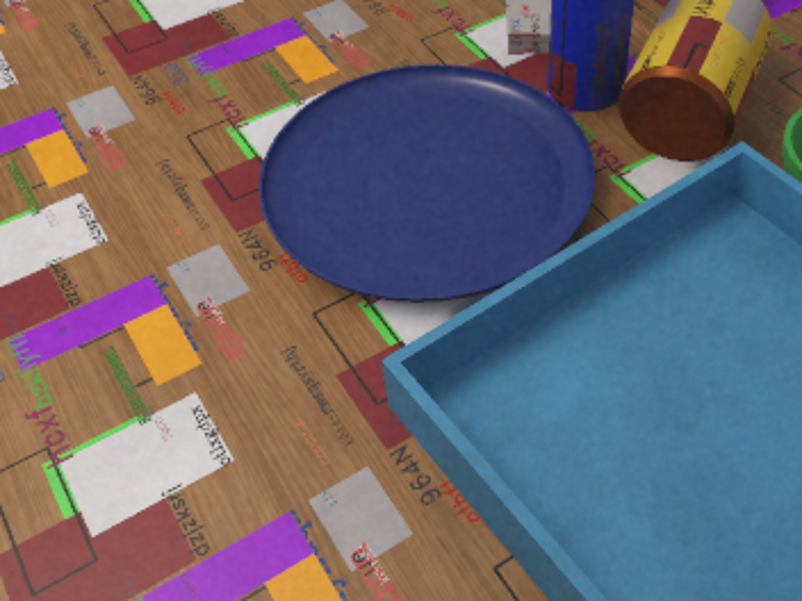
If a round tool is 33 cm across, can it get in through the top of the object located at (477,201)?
No
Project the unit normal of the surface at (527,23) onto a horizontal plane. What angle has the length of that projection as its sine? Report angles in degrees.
1
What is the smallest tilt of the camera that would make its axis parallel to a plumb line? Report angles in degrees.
39
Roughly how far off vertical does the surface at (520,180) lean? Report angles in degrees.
90
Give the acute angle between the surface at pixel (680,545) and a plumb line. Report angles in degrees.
90
